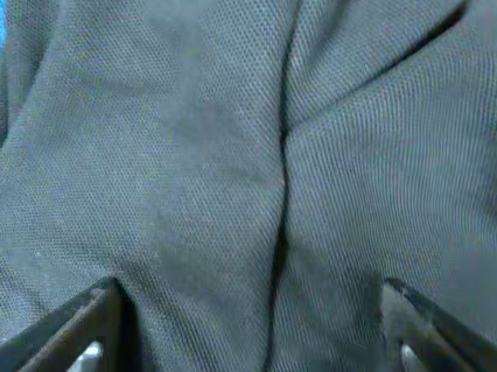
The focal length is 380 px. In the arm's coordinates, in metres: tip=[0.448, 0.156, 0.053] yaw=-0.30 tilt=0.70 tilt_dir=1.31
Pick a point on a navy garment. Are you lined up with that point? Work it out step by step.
Navy garment: at (289, 126)
Where the gripper would land, going straight down: (251, 296)
Gap right in the picture ≈ 0.010 m
Gap up in the picture ≈ 0.039 m
Picture right, in the arm's axes = (cos(yaw), sin(yaw)) = (cos(-0.30), sin(-0.30)) = (0.955, -0.296)
Picture up, in the arm's axes = (-sin(yaw), cos(yaw)) = (0.296, 0.955)
Move = gap right × picture right + gap up × picture up = 0.010 × (0.955, -0.296) + 0.039 × (0.296, 0.955) = (0.021, 0.034) m
Goal = tip + move = (0.448, 0.156) + (0.021, 0.034) = (0.469, 0.190) m
Length of the move = √(0.021² + 0.034²) = 0.040 m
Lined up (within 0.02 m)? 0.040 ≥ 0.02, so no
